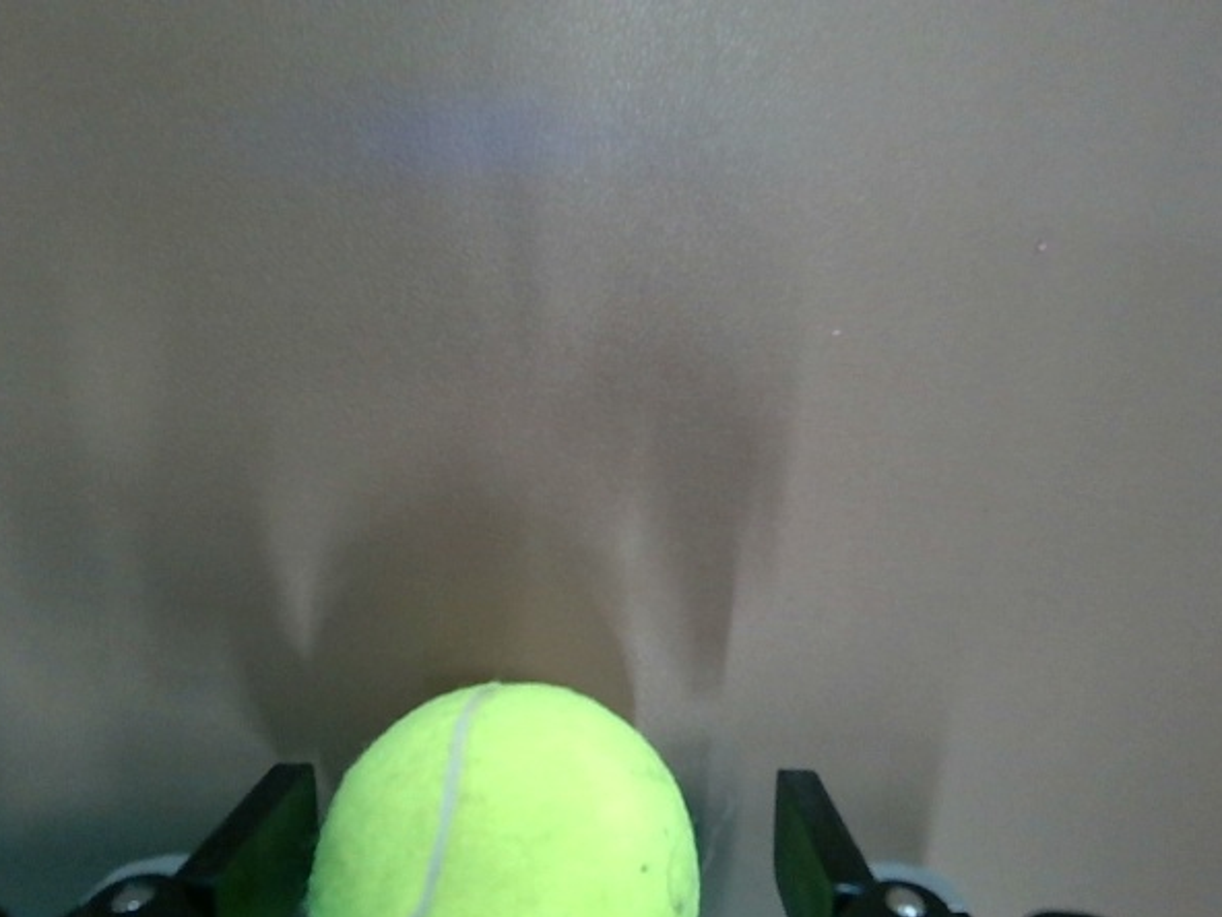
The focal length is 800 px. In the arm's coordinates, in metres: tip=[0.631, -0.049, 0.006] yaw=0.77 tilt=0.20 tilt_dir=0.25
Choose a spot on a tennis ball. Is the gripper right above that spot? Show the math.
Tennis ball: pixel (504, 843)
Where the gripper would land: (553, 790)
Offset right in the picture ≈ -0.012 m
Offset up in the picture ≈ 0.010 m (measured in the arm's xy plane; from this camera angle, the point appears below the landing spot)
Picture right, in the arm's axes = (cos(yaw), sin(yaw)) = (cos(0.77), sin(0.77)) = (0.718, 0.696)
Picture up, in the arm's axes = (-sin(yaw), cos(yaw)) = (-0.696, 0.718)
Move = offset right * picture right + offset up * picture up = -0.012 * (0.718, 0.696) + 0.010 * (-0.696, 0.718) = (-0.016, -0.001) m
New position = tip + move = (0.631, -0.049) + (-0.016, -0.001) = (0.615, -0.050) m
Length of the move = sqrt((-0.016)^2 + (-0.001)^2) = 0.016 m
Lined up (within 0.02 m)? 0.016 < 0.02, so yes
